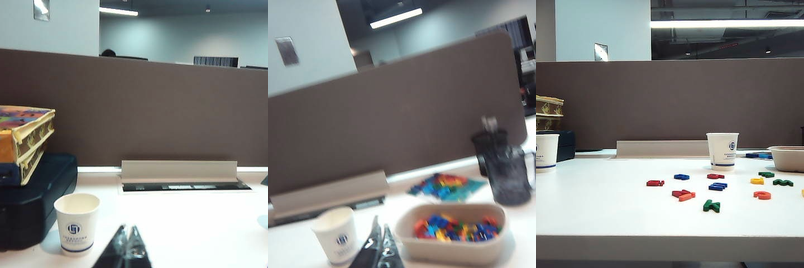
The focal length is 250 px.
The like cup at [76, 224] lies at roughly 15.6 in from the camera.
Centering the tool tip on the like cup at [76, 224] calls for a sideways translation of 4.4 in to the left.
